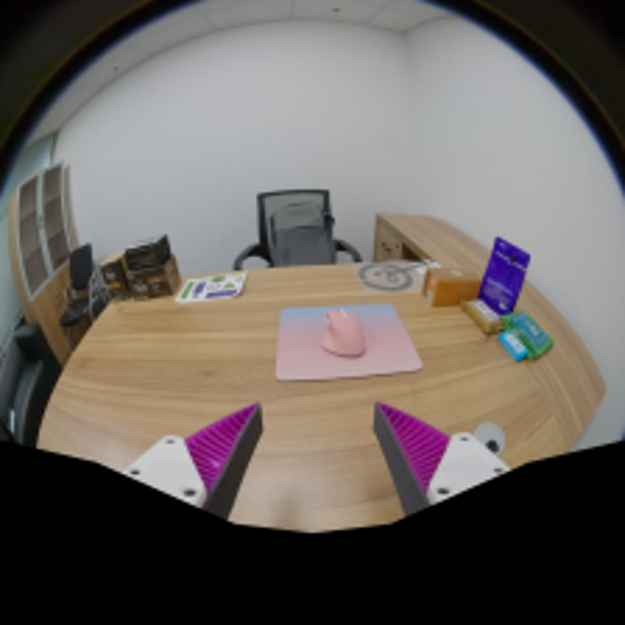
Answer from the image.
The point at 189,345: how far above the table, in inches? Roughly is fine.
0 inches
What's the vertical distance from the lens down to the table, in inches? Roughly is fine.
13 inches
